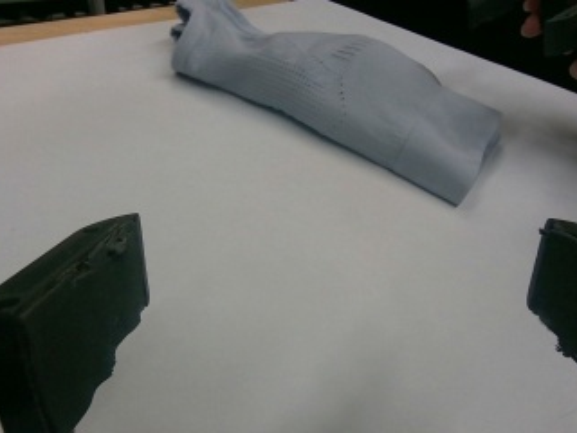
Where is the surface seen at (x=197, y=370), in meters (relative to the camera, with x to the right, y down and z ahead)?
(-0.038, 0.064, 0.163)

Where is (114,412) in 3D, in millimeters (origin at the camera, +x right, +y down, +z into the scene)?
(-65, 73, 147)

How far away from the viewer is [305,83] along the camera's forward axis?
0.30m

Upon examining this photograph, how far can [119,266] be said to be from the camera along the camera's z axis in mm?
81

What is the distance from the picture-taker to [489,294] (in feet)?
0.71

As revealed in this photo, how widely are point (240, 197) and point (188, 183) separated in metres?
0.04

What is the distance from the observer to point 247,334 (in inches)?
7.03

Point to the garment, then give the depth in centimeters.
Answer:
(352, 100), 29.4 centimeters

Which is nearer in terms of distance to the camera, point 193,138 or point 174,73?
point 193,138

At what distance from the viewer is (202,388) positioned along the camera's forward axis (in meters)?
0.16

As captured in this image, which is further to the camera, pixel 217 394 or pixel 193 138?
pixel 193 138

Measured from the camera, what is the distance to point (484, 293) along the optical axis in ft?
0.71

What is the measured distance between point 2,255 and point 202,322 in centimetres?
10.3

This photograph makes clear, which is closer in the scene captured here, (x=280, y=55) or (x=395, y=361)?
(x=395, y=361)

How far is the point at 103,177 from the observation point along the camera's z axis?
244mm

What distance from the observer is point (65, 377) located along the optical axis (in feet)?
0.21

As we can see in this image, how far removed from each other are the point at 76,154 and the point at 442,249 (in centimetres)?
24.0
